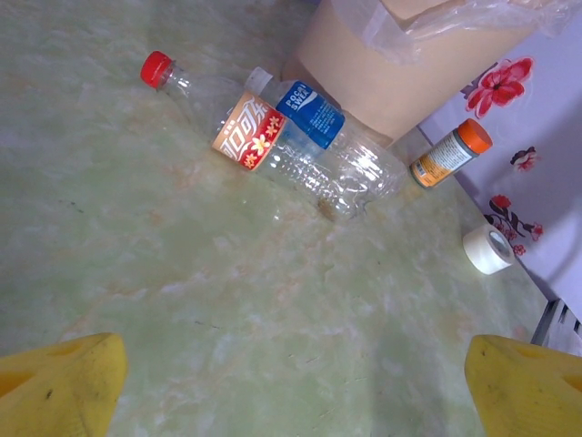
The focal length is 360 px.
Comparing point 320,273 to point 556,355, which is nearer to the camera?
point 556,355

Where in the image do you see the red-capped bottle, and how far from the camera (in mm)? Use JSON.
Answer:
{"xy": [224, 118], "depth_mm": 315}

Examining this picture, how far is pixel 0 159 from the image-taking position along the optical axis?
233mm

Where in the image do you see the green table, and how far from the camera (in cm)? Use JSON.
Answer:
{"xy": [182, 299], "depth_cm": 25.1}

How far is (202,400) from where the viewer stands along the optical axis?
0.223 meters

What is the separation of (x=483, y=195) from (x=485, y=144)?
0.224 meters

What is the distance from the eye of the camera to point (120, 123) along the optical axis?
0.301 meters

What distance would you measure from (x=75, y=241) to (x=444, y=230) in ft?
1.526

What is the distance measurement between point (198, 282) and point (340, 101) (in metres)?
0.276

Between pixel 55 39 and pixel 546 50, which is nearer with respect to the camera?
pixel 55 39

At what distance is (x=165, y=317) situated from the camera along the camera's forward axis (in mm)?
238

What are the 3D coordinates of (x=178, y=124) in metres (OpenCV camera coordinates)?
(-0.107, -0.089, 0.338)

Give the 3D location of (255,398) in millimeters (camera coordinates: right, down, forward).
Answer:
(-25, 123, 242)

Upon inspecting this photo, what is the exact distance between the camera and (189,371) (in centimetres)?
22.8

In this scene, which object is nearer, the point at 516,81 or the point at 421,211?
the point at 421,211

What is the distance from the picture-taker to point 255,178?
0.358 meters

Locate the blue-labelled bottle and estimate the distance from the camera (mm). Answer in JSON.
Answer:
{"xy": [319, 136], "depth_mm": 382}

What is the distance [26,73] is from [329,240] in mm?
297

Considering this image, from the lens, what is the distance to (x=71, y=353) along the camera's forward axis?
0.255ft

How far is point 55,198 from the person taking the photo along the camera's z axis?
239mm
